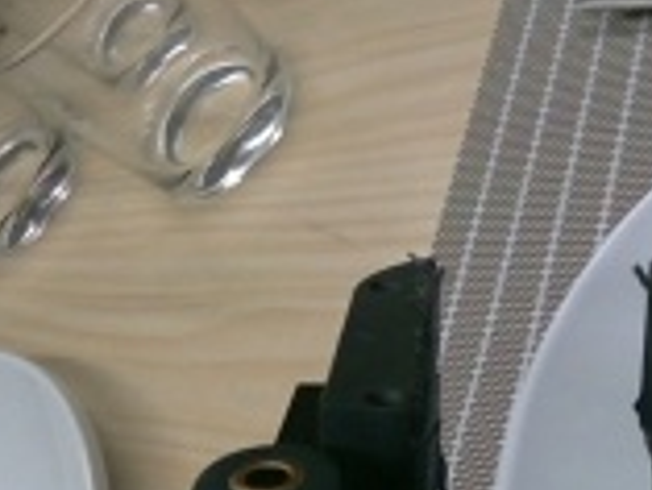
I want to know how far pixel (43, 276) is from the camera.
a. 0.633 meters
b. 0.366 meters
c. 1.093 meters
b.
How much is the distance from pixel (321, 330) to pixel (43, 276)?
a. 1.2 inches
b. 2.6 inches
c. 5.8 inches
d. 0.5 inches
c.
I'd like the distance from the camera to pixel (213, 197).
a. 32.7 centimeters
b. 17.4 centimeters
a.
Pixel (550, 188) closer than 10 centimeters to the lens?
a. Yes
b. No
b.
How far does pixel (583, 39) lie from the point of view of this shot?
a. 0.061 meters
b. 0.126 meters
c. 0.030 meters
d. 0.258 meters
d.
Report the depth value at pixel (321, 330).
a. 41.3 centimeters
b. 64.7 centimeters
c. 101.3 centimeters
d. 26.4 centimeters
d.
